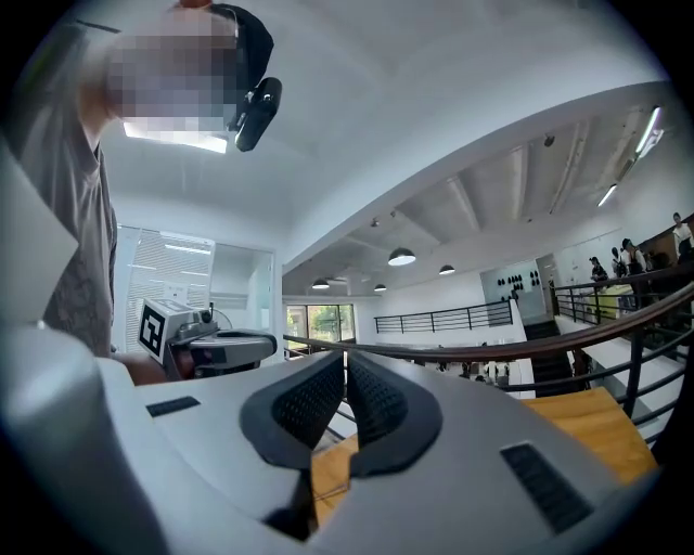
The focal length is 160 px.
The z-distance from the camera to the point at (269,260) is 2506 mm.
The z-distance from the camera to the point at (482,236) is 4477 mm.
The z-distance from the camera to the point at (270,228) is 2623 mm.
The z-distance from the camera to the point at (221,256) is 2277 mm.
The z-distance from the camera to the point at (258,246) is 2381 mm.
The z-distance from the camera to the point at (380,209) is 1363 mm.
